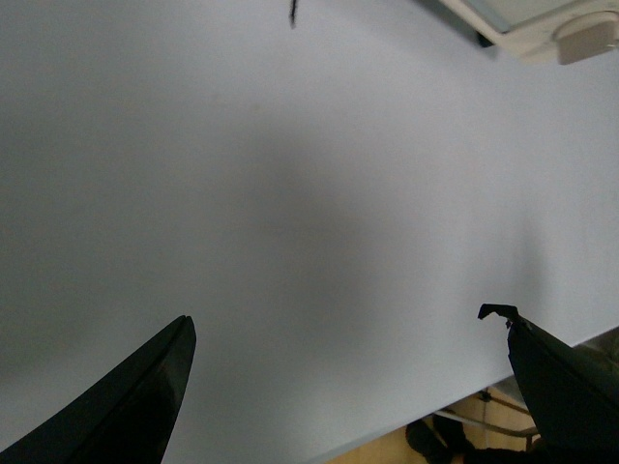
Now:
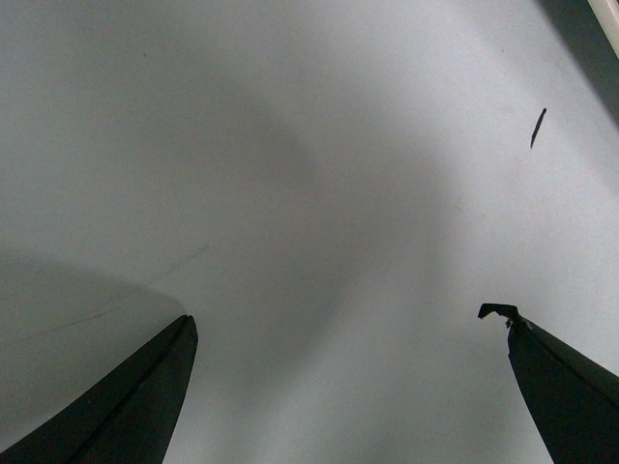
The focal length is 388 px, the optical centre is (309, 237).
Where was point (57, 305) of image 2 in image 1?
out of view
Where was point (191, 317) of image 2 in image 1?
on the gripper
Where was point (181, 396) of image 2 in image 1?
on the gripper
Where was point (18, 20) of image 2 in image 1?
out of view
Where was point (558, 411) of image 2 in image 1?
on the gripper
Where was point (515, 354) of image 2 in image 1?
on the gripper
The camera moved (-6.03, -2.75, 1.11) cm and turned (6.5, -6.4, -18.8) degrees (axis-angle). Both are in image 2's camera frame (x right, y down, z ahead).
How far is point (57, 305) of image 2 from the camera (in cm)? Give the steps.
Match in image 1: out of view, so can't triangulate
Depth by eye ~ 8.8 cm
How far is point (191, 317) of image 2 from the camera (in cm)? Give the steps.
Match in image 1: it moves with the camera, so can't triangulate
Depth by eye ~ 8.9 cm
